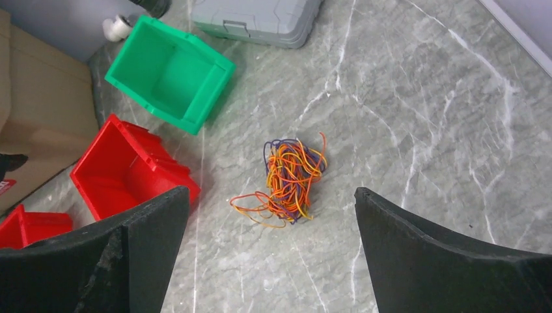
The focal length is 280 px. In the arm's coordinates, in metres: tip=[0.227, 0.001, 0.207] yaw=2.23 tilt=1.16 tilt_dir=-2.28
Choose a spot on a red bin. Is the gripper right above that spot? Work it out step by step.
Red bin: at (127, 171)
Where the gripper would land: (348, 210)
Gap right in the picture ≈ -0.375 m
Gap up in the picture ≈ 0.073 m
Picture right, in the arm's axes = (cos(yaw), sin(yaw)) = (cos(2.23), sin(2.23)) = (-0.612, 0.790)
Picture up, in the arm's axes = (-sin(yaw), cos(yaw)) = (-0.790, -0.612)
Move = gap right × picture right + gap up × picture up = -0.375 × (-0.612, 0.790) + 0.073 × (-0.790, -0.612) = (0.172, -0.341) m
New position = tip + move = (0.227, 0.001) + (0.172, -0.341) = (0.399, -0.340) m
Length of the move = √(0.172² + (-0.341)²) = 0.382 m
Lined up (within 0.02 m)? 0.382 ≥ 0.02, so no
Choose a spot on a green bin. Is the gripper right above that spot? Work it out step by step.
Green bin: at (169, 71)
Where the gripper would land: (348, 210)
Gap right in the picture ≈ -0.301 m
Gap up in the picture ≈ 0.247 m
Picture right, in the arm's axes = (cos(yaw), sin(yaw)) = (cos(2.23), sin(2.23)) = (-0.612, 0.790)
Picture up, in the arm's axes = (-sin(yaw), cos(yaw)) = (-0.790, -0.612)
Move = gap right × picture right + gap up × picture up = -0.301 × (-0.612, 0.790) + 0.247 × (-0.790, -0.612) = (-0.011, -0.389) m
New position = tip + move = (0.227, 0.001) + (-0.011, -0.389) = (0.216, -0.388) m
Length of the move = √((-0.011)² + (-0.389)²) = 0.389 m
Lined up (within 0.02 m)? 0.389 ≥ 0.02, so no
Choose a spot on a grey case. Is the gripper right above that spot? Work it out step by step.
Grey case: at (269, 22)
Where the gripper would land: (348, 210)
Gap right in the picture ≈ -0.083 m
Gap up in the picture ≈ 0.248 m
Picture right, in the arm's axes = (cos(yaw), sin(yaw)) = (cos(2.23), sin(2.23)) = (-0.612, 0.790)
Picture up, in the arm's axes = (-sin(yaw), cos(yaw)) = (-0.790, -0.612)
Move = gap right × picture right + gap up × picture up = -0.083 × (-0.612, 0.790) + 0.248 × (-0.790, -0.612) = (-0.145, -0.217) m
New position = tip + move = (0.227, 0.001) + (-0.145, -0.217) = (0.082, -0.216) m
Length of the move = √((-0.145)² + (-0.217)²) = 0.261 m
Lined up (within 0.02 m)? 0.261 ≥ 0.02, so no
